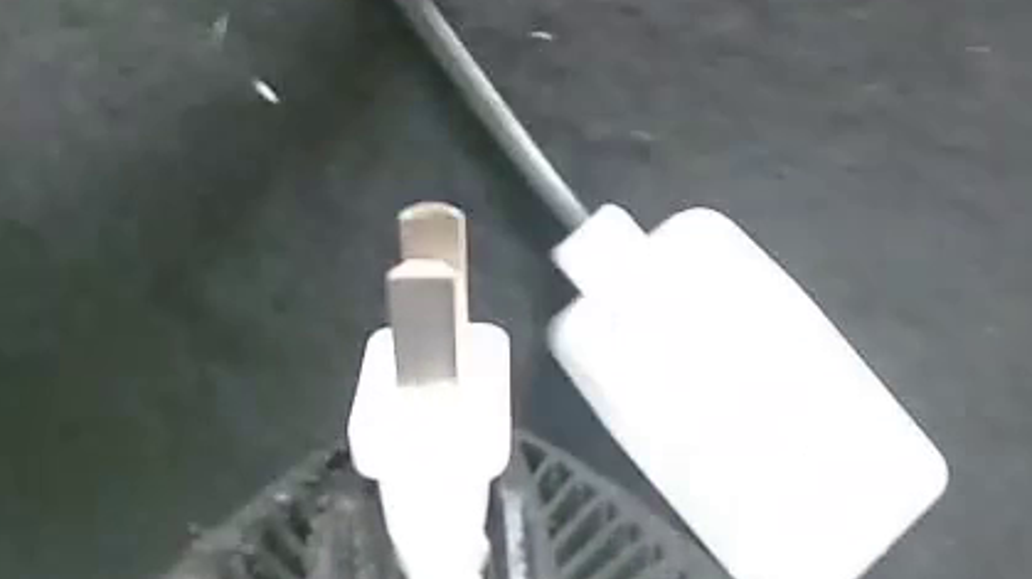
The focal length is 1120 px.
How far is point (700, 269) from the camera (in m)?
0.148
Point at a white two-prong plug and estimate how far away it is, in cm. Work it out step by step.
Pixel: (429, 392)
Endpoints: (350, 436), (508, 459)
Apparent size = √((508 - 350)² + (459 - 436)²) = 160 px
Actual size ≈ 1.7 cm
Depth = focal length × actual size / apparent size = 1120 × 1.7 / 160 = 11.9 cm
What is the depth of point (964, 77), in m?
0.175
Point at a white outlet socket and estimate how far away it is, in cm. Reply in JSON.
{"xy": [747, 402], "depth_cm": 14.4}
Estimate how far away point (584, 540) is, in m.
0.108
